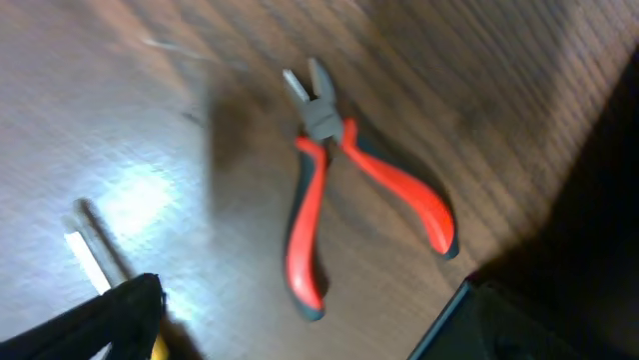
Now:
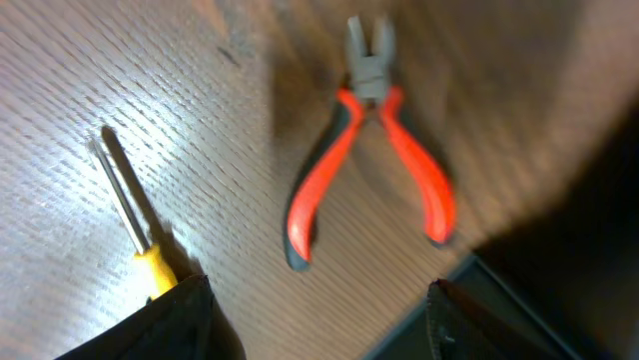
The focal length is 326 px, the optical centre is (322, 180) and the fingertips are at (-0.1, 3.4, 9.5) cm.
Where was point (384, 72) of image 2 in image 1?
[333, 109]
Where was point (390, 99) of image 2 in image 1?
[346, 132]
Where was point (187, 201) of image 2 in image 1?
[170, 261]
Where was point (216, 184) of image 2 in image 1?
[198, 242]
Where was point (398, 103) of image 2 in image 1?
[354, 133]
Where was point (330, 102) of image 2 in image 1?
[294, 152]
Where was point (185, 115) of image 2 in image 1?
[157, 180]
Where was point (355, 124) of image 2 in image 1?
[321, 166]
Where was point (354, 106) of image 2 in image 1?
[315, 150]
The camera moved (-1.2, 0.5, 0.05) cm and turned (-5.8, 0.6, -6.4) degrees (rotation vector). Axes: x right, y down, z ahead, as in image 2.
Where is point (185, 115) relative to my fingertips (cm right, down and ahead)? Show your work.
In image 1: (157, 180)
Lens distortion: small
With the camera's turn undone = (157, 180) rotated by (5.8, -0.6, 6.4) degrees = (154, 128)
Shift in x = 154 - 185 = -31 px
Pixels from centre = 154 - 322 = -168 px
Depth = (focal length × move right - pixels from centre × move ahead) / shift = (326 × (-1.2) - (-168) × 0.05) / (-31) = (-391.2 - (-8.4)) / (-31) = -382.8 / (-31) = 12.3 cm
Right of the camera = (x - centre x) × depth / focal length = (185 - 322) × 12.3 / 326 = -5.2 cm
Down from the camera = (y - centre y) × depth / focal length = (115 - 180) × 12.3 / 326 = -2.5 cm
From the fingertips = (right, down, depth) - fingertips = (-5.2, -2.5, 12.3) - (-0.1, 3.4, 9.5) = (-5.1, -5.9, 2.8) cm
Between the fingers? no
